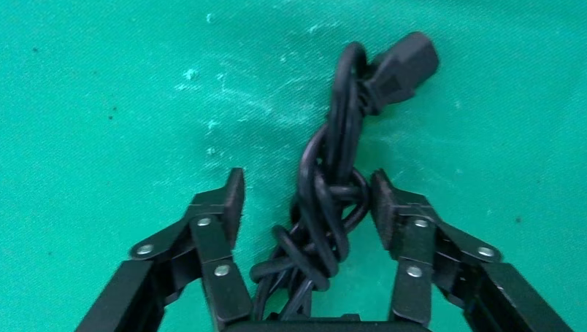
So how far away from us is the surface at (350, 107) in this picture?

From the viewpoint of this photo, the surface at (350, 107) is 14.7 cm away.

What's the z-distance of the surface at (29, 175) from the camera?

The surface at (29, 175) has a depth from the camera of 18.8 cm.

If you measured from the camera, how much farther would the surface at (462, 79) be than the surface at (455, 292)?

In this image, the surface at (462, 79) is behind the surface at (455, 292) by roughly 5.4 cm.

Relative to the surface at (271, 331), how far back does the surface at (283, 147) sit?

The surface at (283, 147) is more remote from the camera than the surface at (271, 331) by 10.5 cm.

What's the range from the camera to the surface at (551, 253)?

The distance from the camera to the surface at (551, 253) comes out to 18.2 cm.

